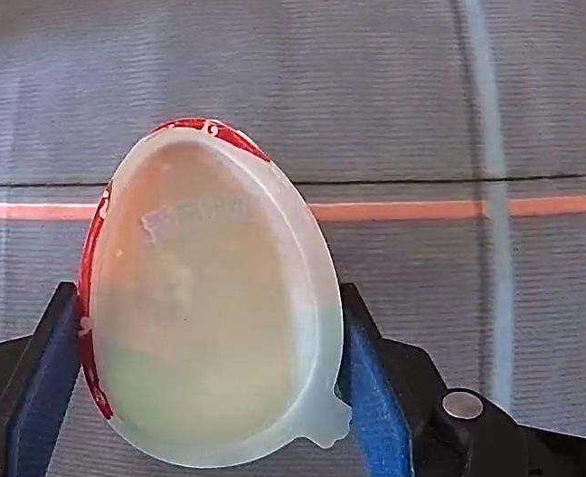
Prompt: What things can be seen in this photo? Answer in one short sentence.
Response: An egg-shaped translucent plastic item, a gripper with black and blue fingers, and a grey striped cloth are in view.

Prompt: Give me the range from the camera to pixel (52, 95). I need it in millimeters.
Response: Looks like 155 millimetres.

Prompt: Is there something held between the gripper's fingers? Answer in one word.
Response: Yes

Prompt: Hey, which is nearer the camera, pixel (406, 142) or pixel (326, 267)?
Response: Closer: pixel (326, 267)

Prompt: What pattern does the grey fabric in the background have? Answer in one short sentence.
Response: It has fine ribbed lines crossed by an orange stripe, a thin dark stripe and a light blue stripe.

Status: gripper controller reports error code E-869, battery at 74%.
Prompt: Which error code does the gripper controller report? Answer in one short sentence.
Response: The gripper controller reports error code E-869.

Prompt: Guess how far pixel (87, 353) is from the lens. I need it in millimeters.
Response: 109 millimetres.

